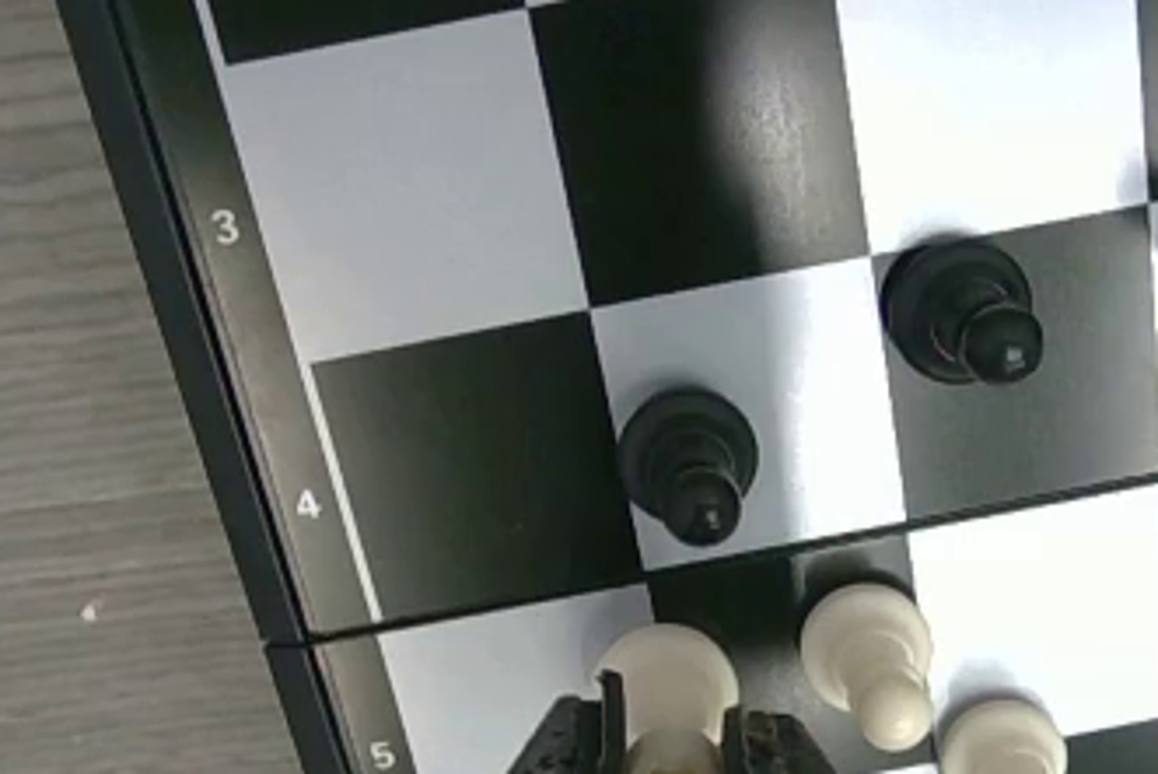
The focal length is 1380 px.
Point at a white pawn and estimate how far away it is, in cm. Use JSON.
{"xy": [865, 639], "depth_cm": 15.8}
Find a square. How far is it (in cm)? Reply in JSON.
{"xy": [991, 33], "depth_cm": 14.3}
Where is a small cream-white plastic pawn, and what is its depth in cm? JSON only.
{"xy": [998, 754], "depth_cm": 16.6}
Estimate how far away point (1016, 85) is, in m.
0.145
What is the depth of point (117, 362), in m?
0.164
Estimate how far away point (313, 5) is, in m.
0.138
